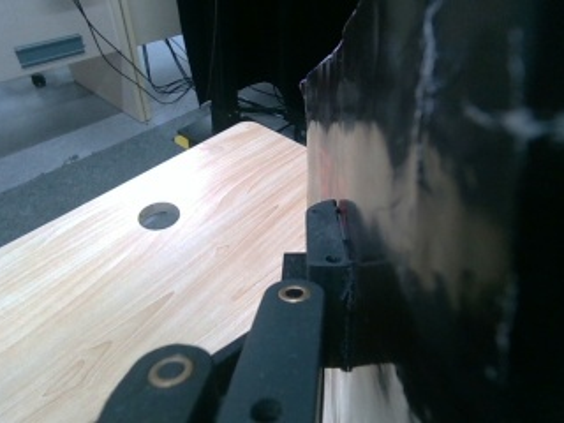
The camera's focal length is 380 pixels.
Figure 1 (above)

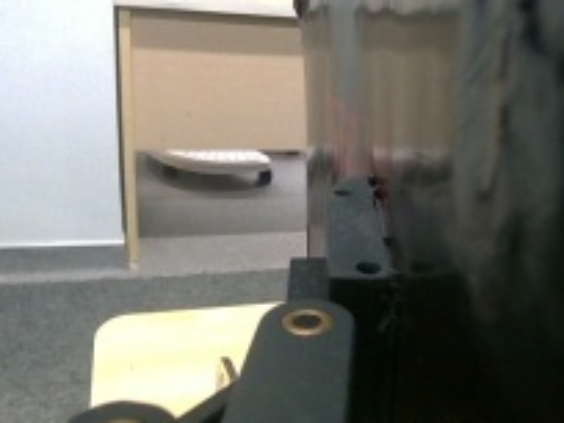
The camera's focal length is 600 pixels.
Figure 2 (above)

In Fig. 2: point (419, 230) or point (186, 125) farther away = Point (186, 125)
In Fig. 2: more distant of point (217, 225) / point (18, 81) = Point (217, 225)
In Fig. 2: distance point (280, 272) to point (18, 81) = 79.7 cm
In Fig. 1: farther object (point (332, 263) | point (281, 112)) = Point (281, 112)
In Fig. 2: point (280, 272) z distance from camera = 165.9 cm
